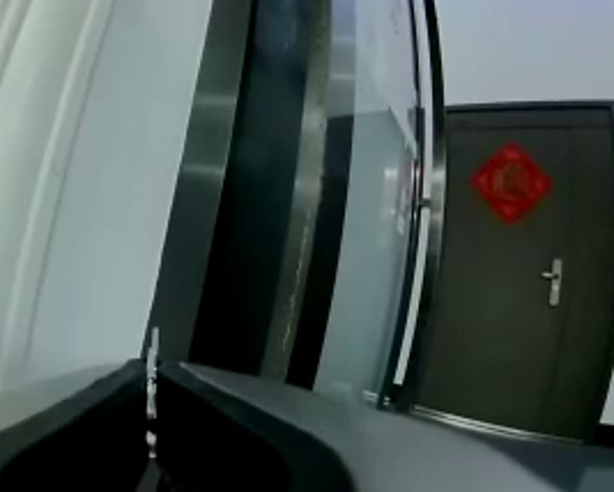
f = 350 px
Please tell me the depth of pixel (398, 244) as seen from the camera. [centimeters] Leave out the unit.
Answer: 94.5
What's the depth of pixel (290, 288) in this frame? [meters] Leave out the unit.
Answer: 0.406
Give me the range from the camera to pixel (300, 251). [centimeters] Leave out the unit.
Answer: 41.1
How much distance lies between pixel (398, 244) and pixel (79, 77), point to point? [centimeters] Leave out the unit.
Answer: 82.9
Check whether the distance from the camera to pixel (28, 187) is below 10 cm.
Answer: No
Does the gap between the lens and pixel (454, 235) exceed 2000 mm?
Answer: Yes
